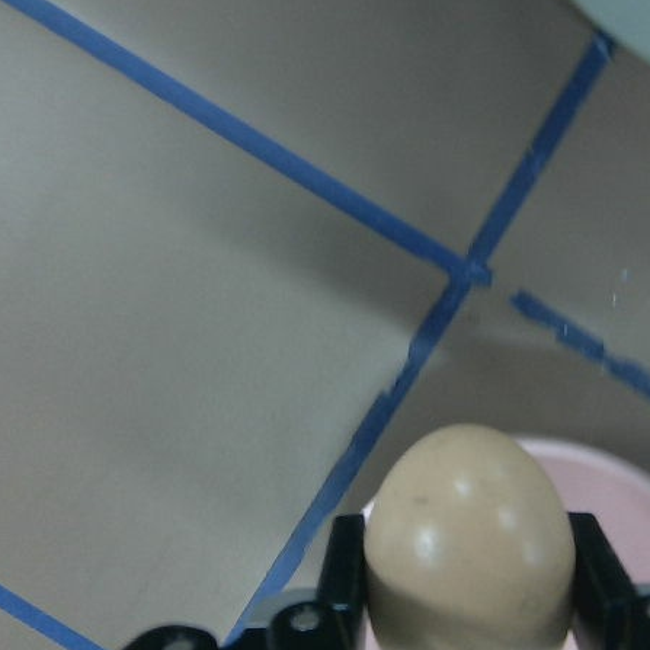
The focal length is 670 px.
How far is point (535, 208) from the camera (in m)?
0.29
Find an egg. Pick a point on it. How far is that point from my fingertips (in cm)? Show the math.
Where the fingertips would meet: at (461, 556), depth ≈ 16.0 cm
Egg: at (468, 541), depth ≈ 12.1 cm
Forward = object depth − fingertip depth = 12.1 − 16.0 = -3.9 cm
Right of the fingertips ≈ -0.2 cm
Down from the fingertips ≈ -1.7 cm
Total distance = √(forward² + right² + down²) = √((-3.9)² + (-0.2)² + (-1.7)²) = 4.3 cm
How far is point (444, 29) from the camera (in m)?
0.29
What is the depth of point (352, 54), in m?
0.29
